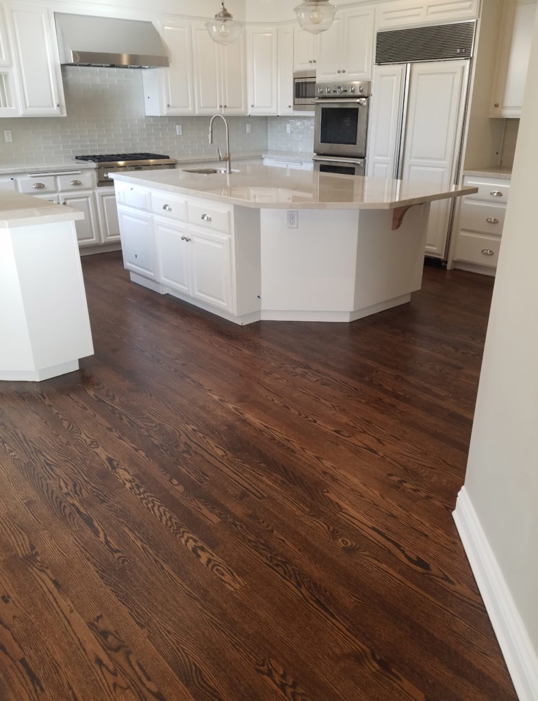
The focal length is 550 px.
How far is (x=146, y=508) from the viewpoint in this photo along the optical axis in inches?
80.4

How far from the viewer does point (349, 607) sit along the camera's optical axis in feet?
5.32

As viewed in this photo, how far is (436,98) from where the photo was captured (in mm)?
4762

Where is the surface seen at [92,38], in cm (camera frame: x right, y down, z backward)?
(-168, -298, -523)

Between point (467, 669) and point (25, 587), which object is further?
point (25, 587)

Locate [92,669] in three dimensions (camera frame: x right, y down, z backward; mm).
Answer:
(-467, 840, -1445)

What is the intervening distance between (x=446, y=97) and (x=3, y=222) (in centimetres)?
381

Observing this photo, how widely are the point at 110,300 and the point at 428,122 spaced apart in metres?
3.18

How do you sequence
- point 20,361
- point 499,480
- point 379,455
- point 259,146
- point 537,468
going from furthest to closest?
1. point 259,146
2. point 20,361
3. point 379,455
4. point 499,480
5. point 537,468

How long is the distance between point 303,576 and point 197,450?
83cm

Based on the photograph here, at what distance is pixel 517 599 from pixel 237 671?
2.50ft

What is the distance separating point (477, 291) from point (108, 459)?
11.1ft

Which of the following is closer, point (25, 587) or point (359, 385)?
point (25, 587)

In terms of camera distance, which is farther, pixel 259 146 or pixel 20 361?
pixel 259 146

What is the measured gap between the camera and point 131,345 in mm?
3484

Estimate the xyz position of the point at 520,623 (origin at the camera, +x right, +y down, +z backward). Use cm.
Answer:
(65, 70, -142)

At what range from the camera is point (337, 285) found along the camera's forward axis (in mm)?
3676

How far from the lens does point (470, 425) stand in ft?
8.45

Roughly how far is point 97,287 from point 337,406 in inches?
107

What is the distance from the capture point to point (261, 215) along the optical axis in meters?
3.58

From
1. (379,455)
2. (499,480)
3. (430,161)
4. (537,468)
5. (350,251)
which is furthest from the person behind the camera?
(430,161)

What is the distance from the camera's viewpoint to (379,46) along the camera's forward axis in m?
5.08

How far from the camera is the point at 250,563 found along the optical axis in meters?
1.78
